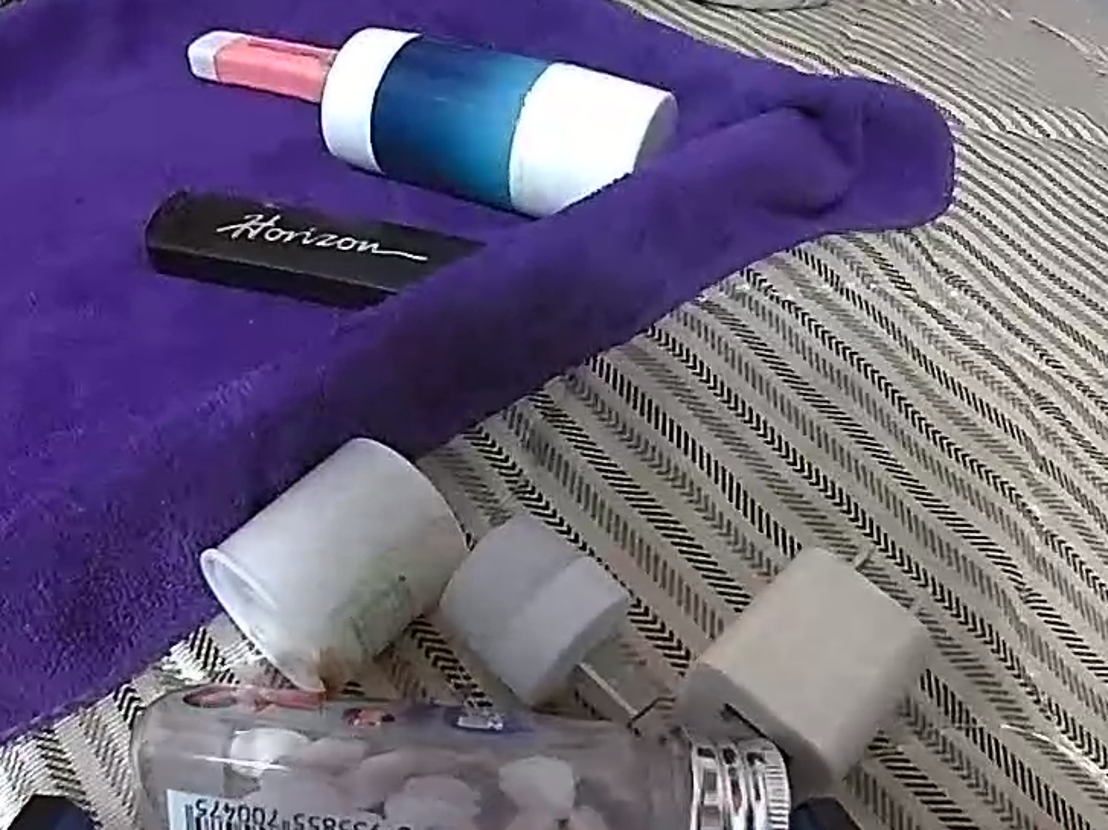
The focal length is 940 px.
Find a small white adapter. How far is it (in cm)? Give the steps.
Position in the image: (543, 619)
Opposite edges: (511, 689), (609, 572)
Apparent span = √((609 - 511)² + (689 - 572)²) = 153 px
Actual span ≈ 2.2 cm
Distance = focal length × actual span / apparent span = 940 × 2.2 / 153 = 13.5 cm
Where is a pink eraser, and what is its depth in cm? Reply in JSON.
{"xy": [268, 66], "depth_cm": 23.4}
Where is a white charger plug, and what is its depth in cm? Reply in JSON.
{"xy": [810, 679], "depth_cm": 11.8}
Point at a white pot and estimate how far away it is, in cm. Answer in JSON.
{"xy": [337, 558], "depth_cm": 13.2}
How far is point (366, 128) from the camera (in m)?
0.19
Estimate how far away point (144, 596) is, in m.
0.14
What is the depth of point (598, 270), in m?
0.16
